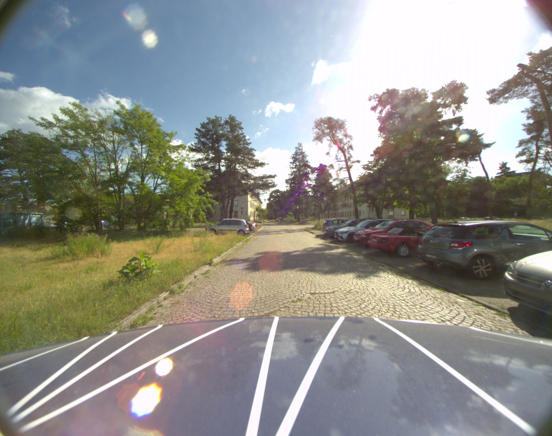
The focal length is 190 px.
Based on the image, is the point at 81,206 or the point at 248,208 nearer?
the point at 81,206

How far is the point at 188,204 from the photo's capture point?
51.0 feet

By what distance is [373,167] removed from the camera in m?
39.3

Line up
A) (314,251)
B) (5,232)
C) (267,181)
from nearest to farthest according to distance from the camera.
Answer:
(314,251)
(5,232)
(267,181)

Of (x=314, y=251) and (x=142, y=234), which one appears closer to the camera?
(x=314, y=251)

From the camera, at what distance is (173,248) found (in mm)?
10132

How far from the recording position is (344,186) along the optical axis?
121 feet

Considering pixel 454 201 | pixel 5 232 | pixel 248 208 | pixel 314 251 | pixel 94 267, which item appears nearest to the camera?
pixel 94 267

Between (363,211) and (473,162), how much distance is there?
55878 mm

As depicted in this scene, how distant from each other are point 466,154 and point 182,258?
20.4 m

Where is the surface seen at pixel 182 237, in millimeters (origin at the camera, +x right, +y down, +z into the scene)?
(-7002, 1257, 14306)

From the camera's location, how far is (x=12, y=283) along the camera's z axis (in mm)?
4927

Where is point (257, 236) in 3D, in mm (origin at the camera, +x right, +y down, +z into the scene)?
(-1784, 1513, 17709)

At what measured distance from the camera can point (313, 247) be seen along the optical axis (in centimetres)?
1077

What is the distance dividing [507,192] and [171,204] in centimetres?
11385

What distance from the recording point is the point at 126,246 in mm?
10517

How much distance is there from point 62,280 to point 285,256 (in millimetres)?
6730

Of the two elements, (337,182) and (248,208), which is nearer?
(337,182)

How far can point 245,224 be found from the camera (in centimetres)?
1671

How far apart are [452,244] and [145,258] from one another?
10.4 meters

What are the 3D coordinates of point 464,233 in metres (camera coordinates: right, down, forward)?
(5.03, 0.35, 5.21)

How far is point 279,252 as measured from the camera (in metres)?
9.41

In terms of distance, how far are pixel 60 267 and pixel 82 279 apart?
2552 millimetres
